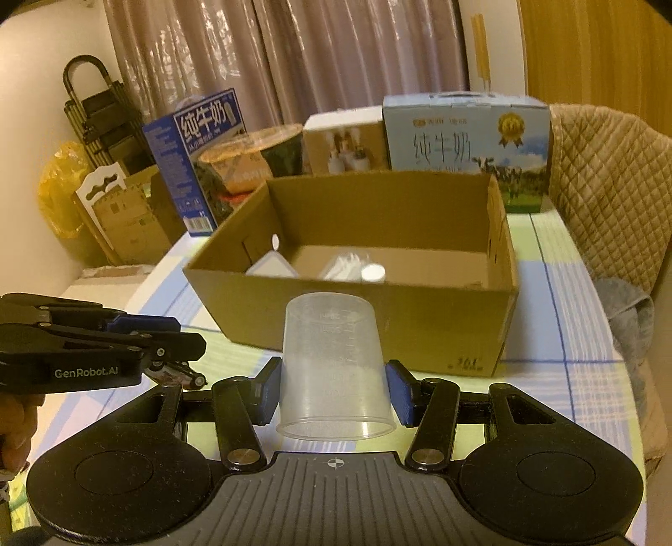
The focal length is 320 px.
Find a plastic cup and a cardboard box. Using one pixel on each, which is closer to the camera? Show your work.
Plastic cup: at (334, 395), depth ~ 11.6 cm
Cardboard box: at (498, 135), depth ~ 39.2 cm
Comparison: 11.6 < 39.2
Answer: plastic cup
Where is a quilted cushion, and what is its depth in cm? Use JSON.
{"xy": [591, 165], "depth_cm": 43.2}
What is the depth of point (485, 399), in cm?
8.2
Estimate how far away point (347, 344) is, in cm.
13.1
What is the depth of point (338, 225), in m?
0.474
